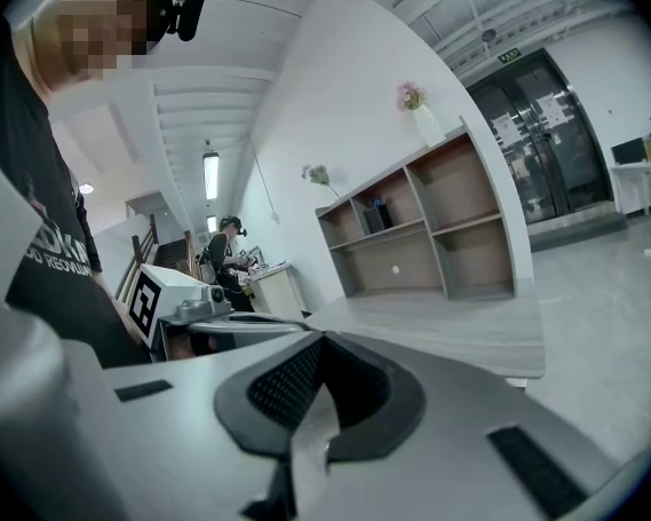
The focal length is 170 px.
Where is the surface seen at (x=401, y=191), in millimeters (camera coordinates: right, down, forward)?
(291, -261, 606)

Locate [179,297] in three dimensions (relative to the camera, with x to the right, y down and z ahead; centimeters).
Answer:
(-12.7, 3.4, 12.3)

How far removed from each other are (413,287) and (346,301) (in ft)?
1.092

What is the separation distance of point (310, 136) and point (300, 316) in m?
1.295

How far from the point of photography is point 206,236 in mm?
3682

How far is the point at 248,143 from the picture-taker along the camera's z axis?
165.3 cm

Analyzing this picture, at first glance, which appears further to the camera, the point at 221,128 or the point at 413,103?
the point at 221,128

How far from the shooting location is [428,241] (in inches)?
23.12

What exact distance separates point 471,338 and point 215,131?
2336 millimetres

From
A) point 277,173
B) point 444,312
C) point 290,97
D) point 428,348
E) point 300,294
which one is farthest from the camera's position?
point 300,294

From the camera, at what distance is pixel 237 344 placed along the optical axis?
0.372ft

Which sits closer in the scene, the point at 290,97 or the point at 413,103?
the point at 413,103

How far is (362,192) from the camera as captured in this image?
2.128 ft

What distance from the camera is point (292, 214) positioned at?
1.340 m

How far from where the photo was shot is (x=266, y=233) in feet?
6.484

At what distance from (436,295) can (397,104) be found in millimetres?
661

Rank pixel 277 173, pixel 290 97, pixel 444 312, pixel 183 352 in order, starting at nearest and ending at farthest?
pixel 183 352, pixel 444 312, pixel 290 97, pixel 277 173

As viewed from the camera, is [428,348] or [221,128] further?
[221,128]

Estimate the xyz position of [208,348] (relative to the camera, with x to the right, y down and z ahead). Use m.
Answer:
(-0.092, 0.072, 0.116)

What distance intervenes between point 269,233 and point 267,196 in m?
0.424

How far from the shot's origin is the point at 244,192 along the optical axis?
2.240m

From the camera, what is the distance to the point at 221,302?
16.3cm

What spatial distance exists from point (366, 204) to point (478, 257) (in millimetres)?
467
